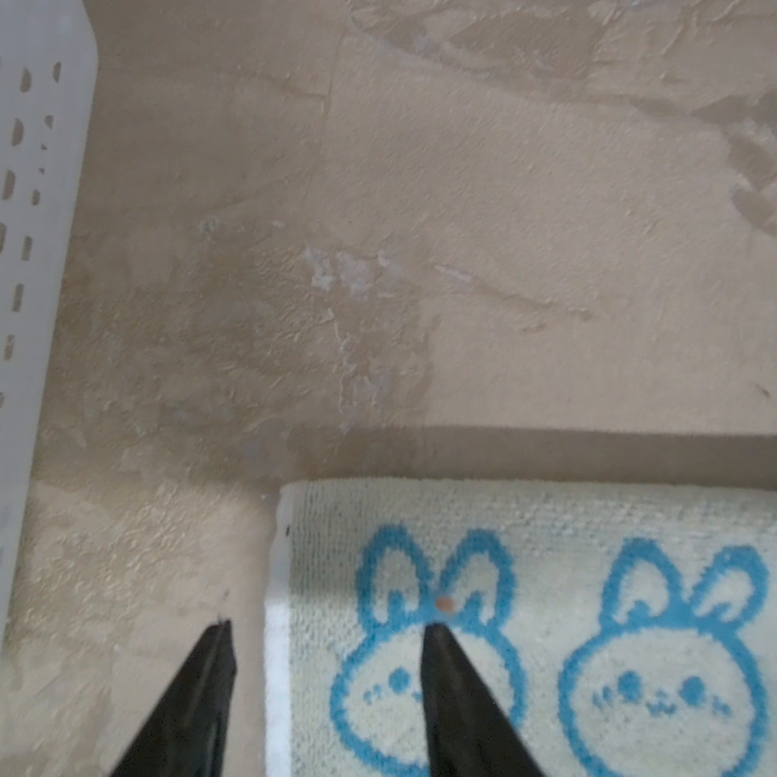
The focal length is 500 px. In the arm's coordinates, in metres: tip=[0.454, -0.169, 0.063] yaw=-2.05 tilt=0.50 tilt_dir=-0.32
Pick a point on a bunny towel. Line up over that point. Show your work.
Bunny towel: at (688, 631)
Spot straight below the gripper: (337, 520)
Error right in the image: about 0.090 m
Error up in the image: about -0.024 m
Image right, in the arm's axes = (cos(yaw), sin(yaw)) = (cos(-2.05), sin(-2.05)) = (-0.461, -0.887)
Image up, in the arm's axes = (-sin(yaw), cos(yaw)) = (0.887, -0.461)
Move = error right * image right + error up * image up = 0.090 * (-0.461, -0.887) + (-0.024) * (0.887, -0.461) = (-0.063, -0.069) m
Goal = tip + move = (0.454, -0.169) + (-0.063, -0.069) = (0.391, -0.238) m
Length of the move = sqrt((-0.063)^2 + (-0.069)^2) = 0.093 m
Lined up already (within 0.02 m)? 0.093 >= 0.02, so no
